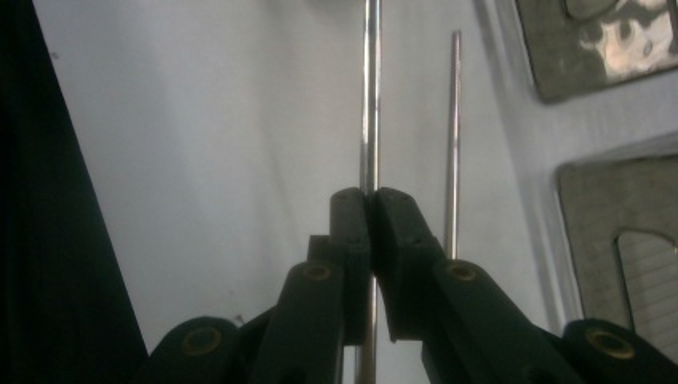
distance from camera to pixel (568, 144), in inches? 8.2 in.
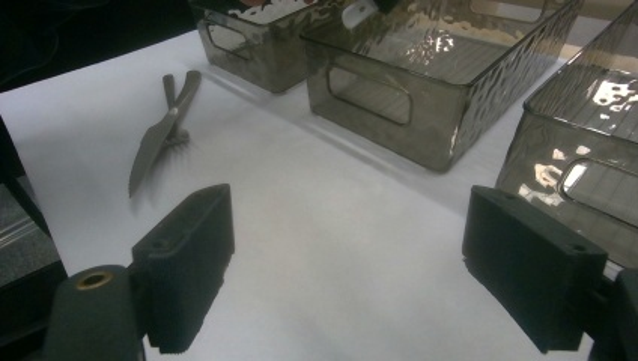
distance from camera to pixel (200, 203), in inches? 3.3 in.
